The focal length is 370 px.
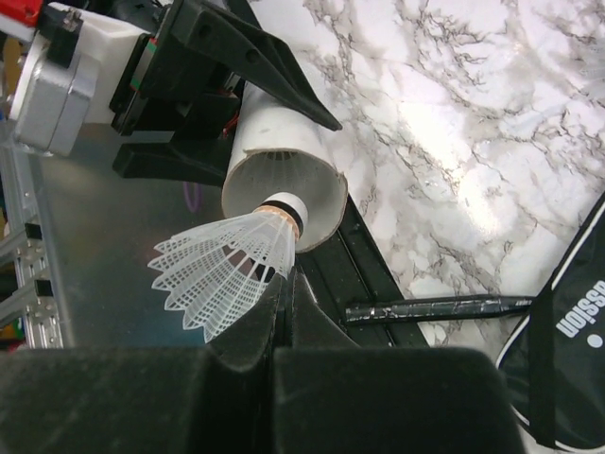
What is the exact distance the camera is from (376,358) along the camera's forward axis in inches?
1.30

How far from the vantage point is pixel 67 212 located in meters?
0.674

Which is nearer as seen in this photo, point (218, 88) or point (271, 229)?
point (271, 229)

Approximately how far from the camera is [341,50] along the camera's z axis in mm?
511

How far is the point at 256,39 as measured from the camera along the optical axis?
238mm

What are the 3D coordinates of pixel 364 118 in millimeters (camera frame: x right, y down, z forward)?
(77, -143, 481)

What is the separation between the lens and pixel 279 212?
0.175m

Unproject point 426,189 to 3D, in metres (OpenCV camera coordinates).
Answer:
(0.143, -0.046, 0.435)

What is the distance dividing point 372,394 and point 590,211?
42.1 cm

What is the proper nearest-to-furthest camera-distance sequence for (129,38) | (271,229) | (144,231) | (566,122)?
1. (271,229)
2. (129,38)
3. (566,122)
4. (144,231)

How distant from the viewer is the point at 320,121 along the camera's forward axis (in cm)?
24.9

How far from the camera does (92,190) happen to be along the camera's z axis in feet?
2.153

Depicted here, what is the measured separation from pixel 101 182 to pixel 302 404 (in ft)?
2.370

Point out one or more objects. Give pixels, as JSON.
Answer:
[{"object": "white shuttlecock", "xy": [232, 270]}]

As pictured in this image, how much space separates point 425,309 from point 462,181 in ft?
0.498

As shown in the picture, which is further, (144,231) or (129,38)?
(144,231)

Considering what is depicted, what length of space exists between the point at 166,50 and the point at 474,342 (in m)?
0.383

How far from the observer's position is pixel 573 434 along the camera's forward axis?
30.6 cm
